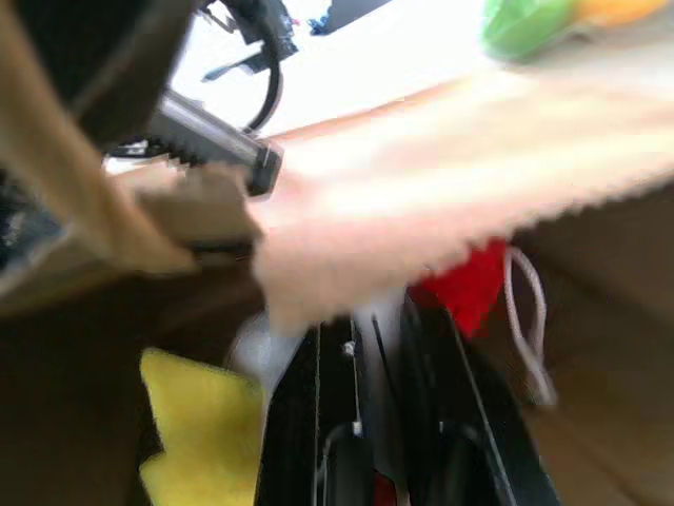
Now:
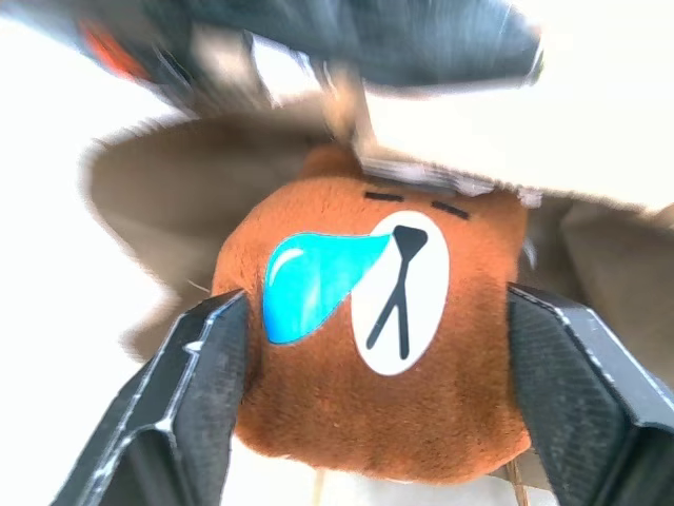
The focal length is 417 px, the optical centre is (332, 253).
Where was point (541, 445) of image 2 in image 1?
on the gripper
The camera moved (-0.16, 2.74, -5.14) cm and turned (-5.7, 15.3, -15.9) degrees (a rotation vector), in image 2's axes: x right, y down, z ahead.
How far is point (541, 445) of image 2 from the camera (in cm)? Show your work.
Same point in image 1: it moves with the camera, so can't triangulate
Depth by eye ≈ 7.6 cm
